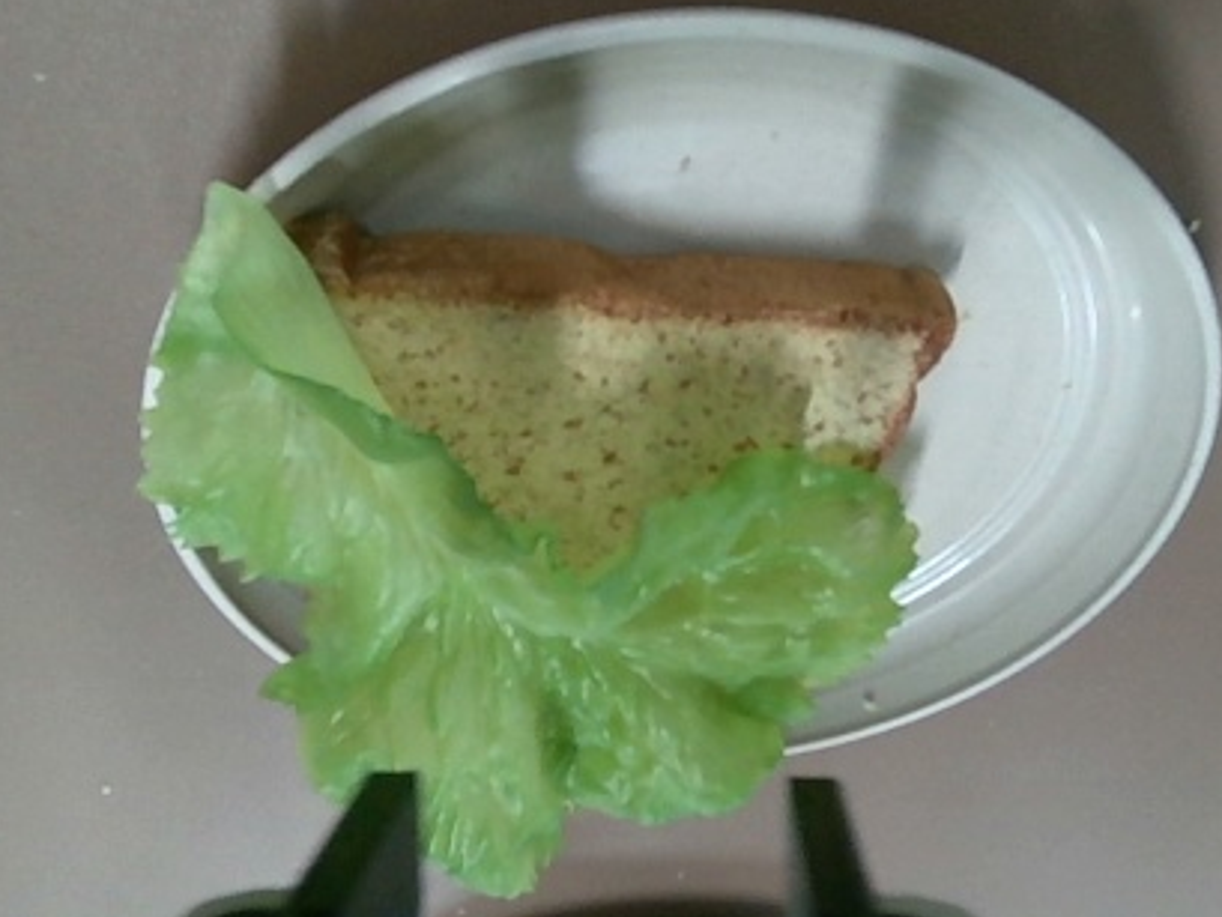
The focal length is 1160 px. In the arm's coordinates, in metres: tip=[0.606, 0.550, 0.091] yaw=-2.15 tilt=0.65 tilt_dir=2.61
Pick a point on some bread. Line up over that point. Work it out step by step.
Bread: pixel (619, 371)
Where the gripper would land: (610, 493)
Gap right in the picture ≈ 0.003 m
Gap up in the picture ≈ 0.027 m
Picture right, in the arm's axes = (cos(yaw), sin(yaw)) = (cos(-2.15), sin(-2.15)) = (-0.547, -0.837)
Picture up, in the arm's axes = (-sin(yaw), cos(yaw)) = (0.837, -0.547)
Move = gap right * picture right + gap up * picture up = 0.003 * (-0.547, -0.837) + 0.027 * (0.837, -0.547) = (0.021, -0.017) m
Goal = tip + move = (0.606, 0.550) + (0.021, -0.017) = (0.627, 0.533) m
Distance to move = sqrt(0.021^2 + (-0.017)^2) = 0.027 m
Already lined up (within 0.02 m)? 0.027 >= 0.02, so no
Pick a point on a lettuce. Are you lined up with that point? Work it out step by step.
Lettuce: pixel (533, 649)
Where the gripper would land: (610, 493)
Gap right in the picture ≈ -0.015 m
Gap up in the picture ≈ -0.022 m
Picture right, in the arm's axes = (cos(yaw), sin(yaw)) = (cos(-2.15), sin(-2.15)) = (-0.547, -0.837)
Picture up, in the arm's axes = (-sin(yaw), cos(yaw)) = (0.837, -0.547)
Move = gap right * picture right + gap up * picture up = -0.015 * (-0.547, -0.837) + (-0.022) * (0.837, -0.547) = (-0.010, 0.025) m
Goal = tip + move = (0.606, 0.550) + (-0.010, 0.025) = (0.596, 0.575) m
Distance to move = sqrt((-0.010)^2 + 0.025^2) = 0.027 m
Lined up (within 0.02 m)? 0.027 >= 0.02, so no
